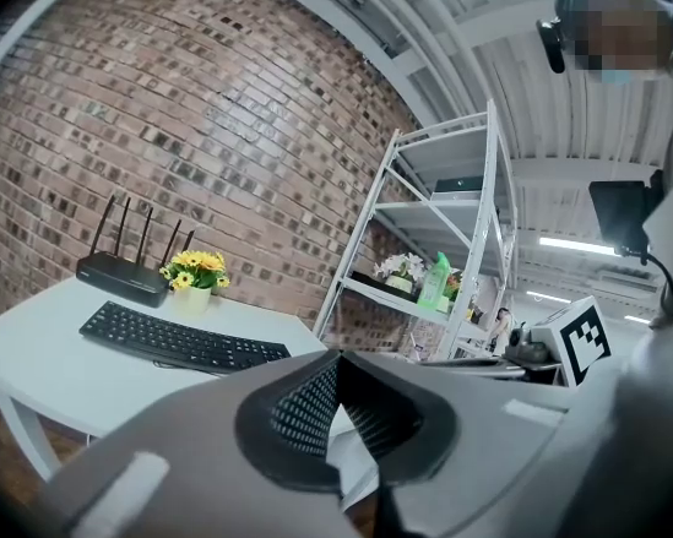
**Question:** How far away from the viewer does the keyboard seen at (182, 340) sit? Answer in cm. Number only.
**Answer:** 28.9

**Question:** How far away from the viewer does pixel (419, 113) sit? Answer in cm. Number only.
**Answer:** 111.0

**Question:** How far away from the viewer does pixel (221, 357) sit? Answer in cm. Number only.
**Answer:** 31.3

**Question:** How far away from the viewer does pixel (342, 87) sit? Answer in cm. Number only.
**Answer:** 74.2

